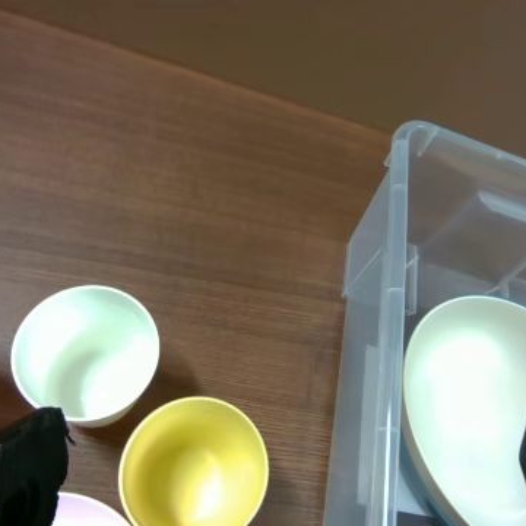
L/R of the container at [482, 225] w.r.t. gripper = right
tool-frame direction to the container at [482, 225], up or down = down
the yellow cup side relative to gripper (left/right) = left
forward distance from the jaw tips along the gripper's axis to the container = 319 millimeters
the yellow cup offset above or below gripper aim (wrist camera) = down by 183 millimeters
